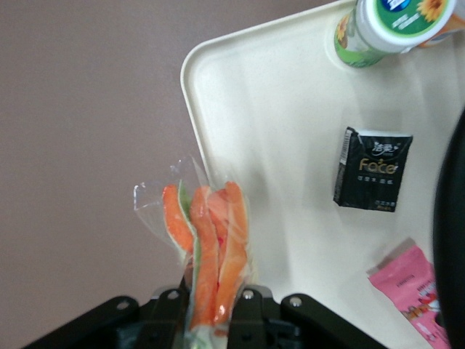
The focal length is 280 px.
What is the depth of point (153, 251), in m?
0.31
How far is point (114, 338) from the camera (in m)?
0.10
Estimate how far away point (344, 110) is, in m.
0.26
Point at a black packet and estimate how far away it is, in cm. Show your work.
Pixel: (373, 155)
Edges: (365, 208), (379, 132)
Size in pixels = √((379 − 365)² + (208 − 132)²) = 77 px
Physical size ≈ 6.8 cm
Depth = focal length × physical size ÷ size in pixels = 280 × 6.8 ÷ 77 = 24.7 cm
